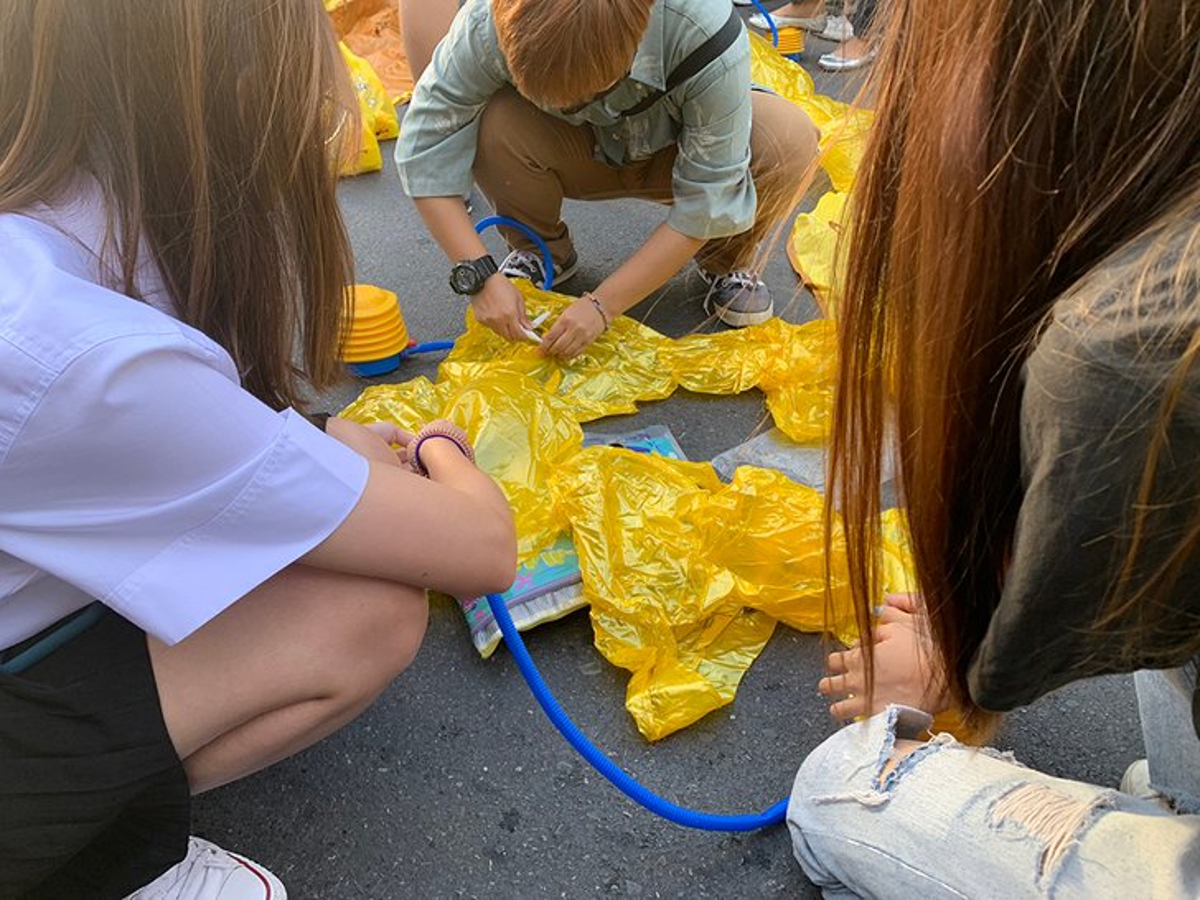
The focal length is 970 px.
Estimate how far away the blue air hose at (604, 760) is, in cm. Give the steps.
Endpoints: (485, 600), (785, 815)
Actual span ~ 38.5 cm
Span in pixels = sqrt((785 - 485)**2 + (815 - 600)**2) = 369 px
Depth = focal length * actual span / span in pixels = 970 * 38.5 / 369 = 101.2 cm
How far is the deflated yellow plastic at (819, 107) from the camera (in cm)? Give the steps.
Endpoints: (751, 31), (855, 175)
Actual span ~ 43.1 cm
Span in pixels = sqrt((855 - 751)**2 + (175 - 31)**2) = 178 px
Depth = focal length * actual span / span in pixels = 970 * 43.1 / 178 = 234.9 cm
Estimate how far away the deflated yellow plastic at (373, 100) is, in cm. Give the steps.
Endpoints: (344, 42), (349, 175)
Actual span ~ 32.4 cm
Span in pixels = sqrt((349 - 344)**2 + (175 - 42)**2) = 133 px
Depth = focal length * actual span / span in pixels = 970 * 32.4 / 133 = 236.3 cm
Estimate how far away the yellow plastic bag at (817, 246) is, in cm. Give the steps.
Endpoints: (842, 192), (822, 314)
Actual span ~ 24.4 cm
Span in pixels = sqrt((842 - 822)**2 + (314 - 192)**2) = 124 px
Depth = focal length * actual span / span in pixels = 970 * 24.4 / 124 = 190.9 cm
